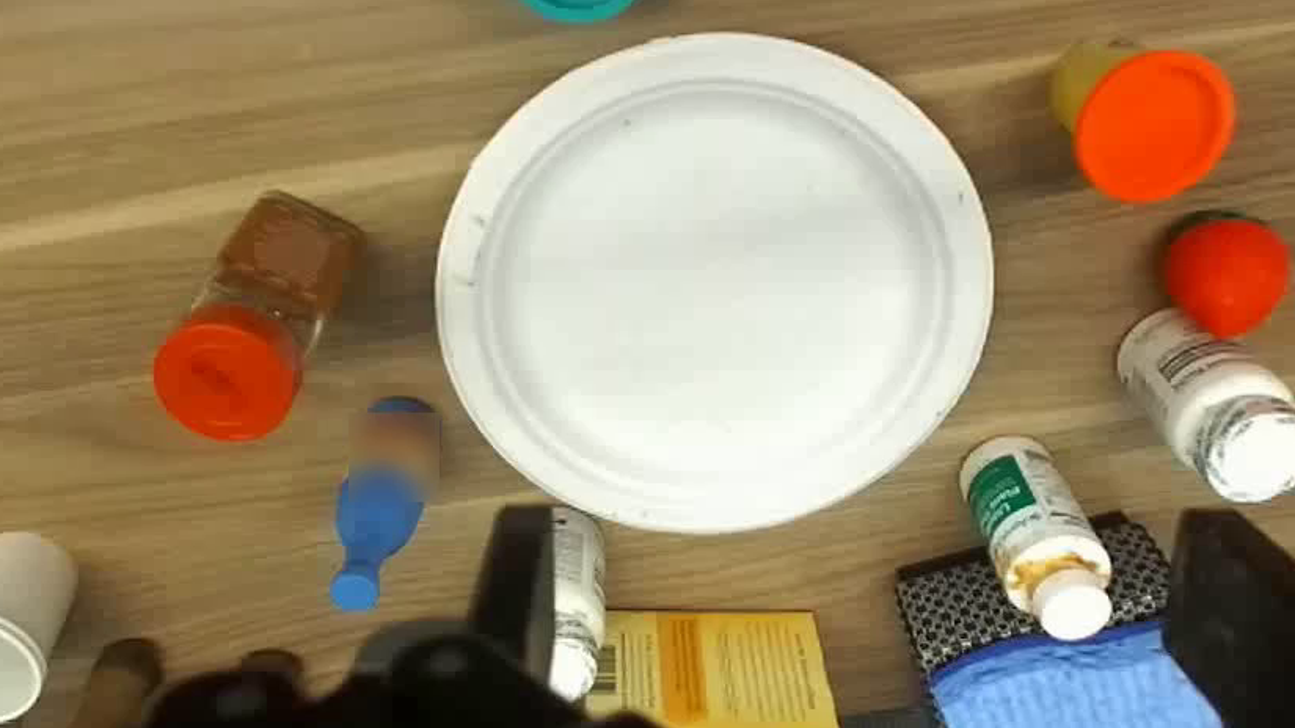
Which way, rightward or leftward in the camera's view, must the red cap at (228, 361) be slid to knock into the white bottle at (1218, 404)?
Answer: rightward
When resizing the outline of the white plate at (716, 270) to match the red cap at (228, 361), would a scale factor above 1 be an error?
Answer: yes
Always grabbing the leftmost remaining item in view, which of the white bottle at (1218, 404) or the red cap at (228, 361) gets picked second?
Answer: the white bottle
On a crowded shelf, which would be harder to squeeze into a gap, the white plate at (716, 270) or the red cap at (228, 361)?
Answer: the white plate
